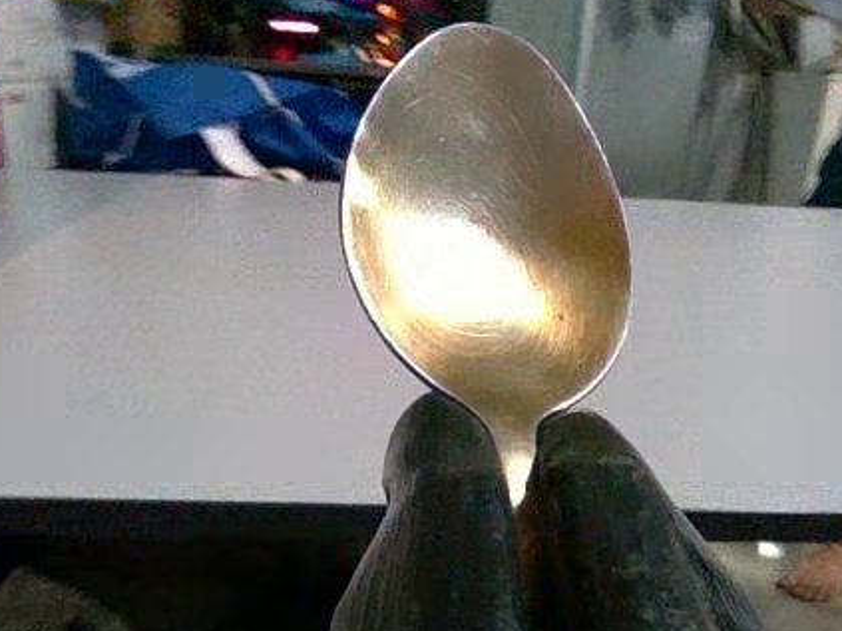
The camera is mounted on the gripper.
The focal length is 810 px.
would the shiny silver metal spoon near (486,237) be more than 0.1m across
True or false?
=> False.
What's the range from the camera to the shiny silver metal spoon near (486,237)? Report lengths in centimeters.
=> Approximately 12.0cm.
